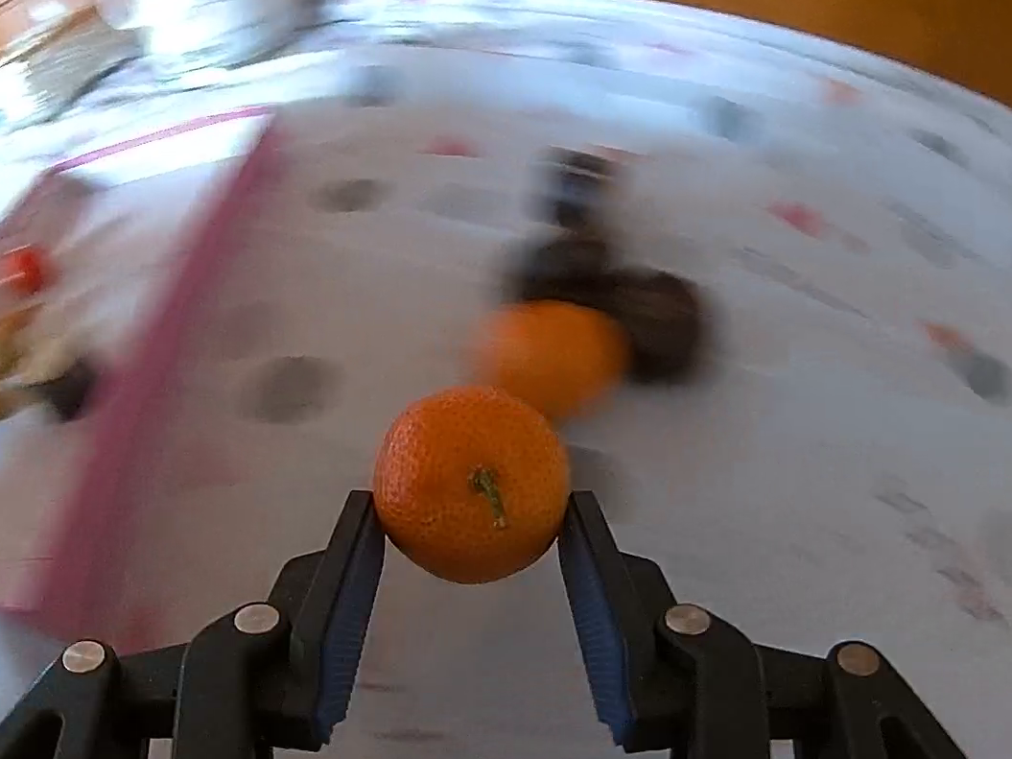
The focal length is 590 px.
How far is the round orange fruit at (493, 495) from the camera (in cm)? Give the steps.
Real span ≈ 3.7 cm
Edge pixels: (383, 440), (558, 528)
Apparent span = √((558 - 383)² + (528 - 440)²) = 196 px
Depth = focal length × real span / apparent span = 590 × 3.7 / 196 = 11.1 cm
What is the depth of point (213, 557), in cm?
16.2
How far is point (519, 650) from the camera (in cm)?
13.9
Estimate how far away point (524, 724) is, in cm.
12.5
